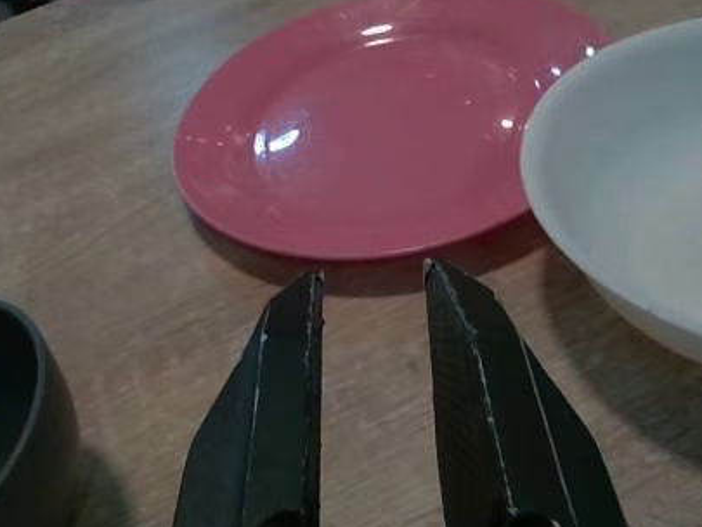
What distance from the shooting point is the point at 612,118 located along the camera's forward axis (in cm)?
26.4

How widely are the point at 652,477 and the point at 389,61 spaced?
255 millimetres

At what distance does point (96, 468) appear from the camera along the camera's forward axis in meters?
0.251

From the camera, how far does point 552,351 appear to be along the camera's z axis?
0.245m

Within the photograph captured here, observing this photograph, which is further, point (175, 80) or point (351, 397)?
point (175, 80)

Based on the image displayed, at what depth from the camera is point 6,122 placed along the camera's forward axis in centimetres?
45.7

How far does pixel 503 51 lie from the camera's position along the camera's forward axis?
1.196 ft

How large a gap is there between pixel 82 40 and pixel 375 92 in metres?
0.276

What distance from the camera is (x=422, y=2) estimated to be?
404 mm

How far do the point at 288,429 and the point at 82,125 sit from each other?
40.3cm

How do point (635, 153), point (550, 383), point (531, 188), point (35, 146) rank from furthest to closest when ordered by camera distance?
1. point (35, 146)
2. point (635, 153)
3. point (531, 188)
4. point (550, 383)

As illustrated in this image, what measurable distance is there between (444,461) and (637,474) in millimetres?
137

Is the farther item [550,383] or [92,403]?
[92,403]

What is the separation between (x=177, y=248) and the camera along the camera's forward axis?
32.6 centimetres

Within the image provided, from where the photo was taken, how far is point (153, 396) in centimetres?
26.8

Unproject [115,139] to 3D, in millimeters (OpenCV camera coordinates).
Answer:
(-136, -72, 408)

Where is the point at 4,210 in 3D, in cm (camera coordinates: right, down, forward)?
(-18.8, -2.9, 38.1)

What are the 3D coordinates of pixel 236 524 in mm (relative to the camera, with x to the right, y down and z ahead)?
(-10, 23, 65)

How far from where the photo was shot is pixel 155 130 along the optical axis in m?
0.404

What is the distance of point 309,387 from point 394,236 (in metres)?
0.207

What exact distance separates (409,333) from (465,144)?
10.6cm

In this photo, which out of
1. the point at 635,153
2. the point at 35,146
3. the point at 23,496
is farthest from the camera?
the point at 35,146

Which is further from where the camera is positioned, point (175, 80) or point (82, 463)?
point (175, 80)
